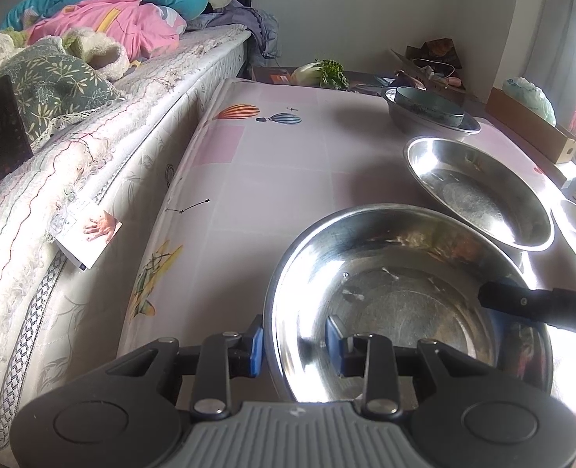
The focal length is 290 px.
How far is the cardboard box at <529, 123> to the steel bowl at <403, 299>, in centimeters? Around 108.6 cm.
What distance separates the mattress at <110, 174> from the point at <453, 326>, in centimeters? ~36.2 cm
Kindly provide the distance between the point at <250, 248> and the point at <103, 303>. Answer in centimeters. Approximately 19.5 cm.
